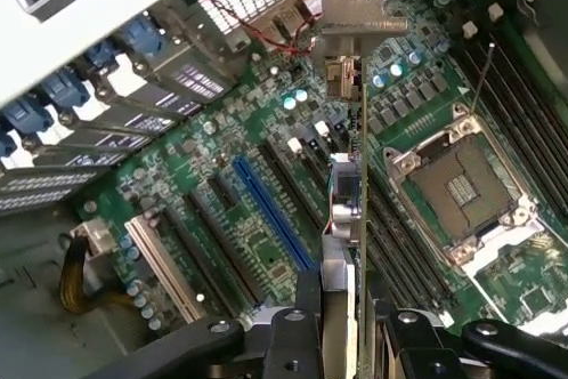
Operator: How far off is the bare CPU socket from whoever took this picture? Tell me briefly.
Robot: About 30.2 centimeters from the camera.
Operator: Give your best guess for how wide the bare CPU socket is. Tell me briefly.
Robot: The bare CPU socket: about 4.8 centimeters.
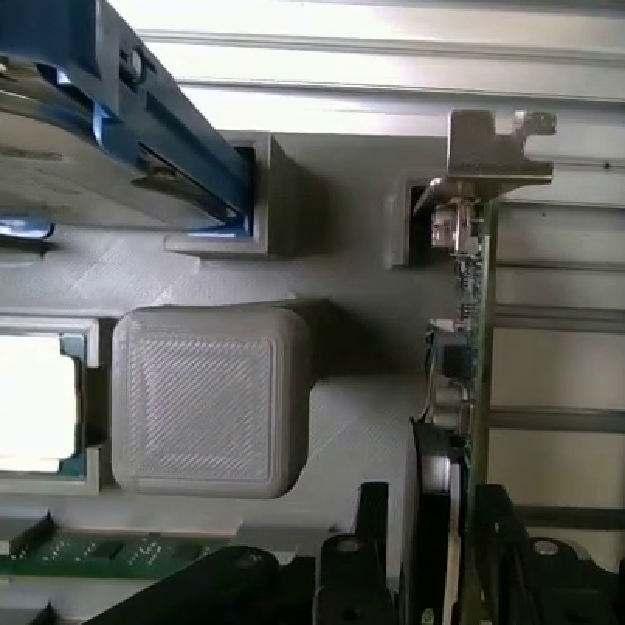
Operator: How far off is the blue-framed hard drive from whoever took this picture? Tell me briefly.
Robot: About 9.7 centimeters from the camera.
